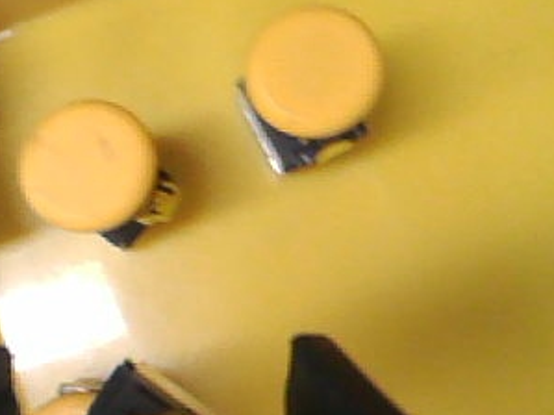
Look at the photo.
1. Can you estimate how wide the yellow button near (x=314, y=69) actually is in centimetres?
3.7
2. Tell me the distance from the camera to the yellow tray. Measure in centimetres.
31.1
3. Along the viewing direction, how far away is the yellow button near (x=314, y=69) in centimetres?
25.2
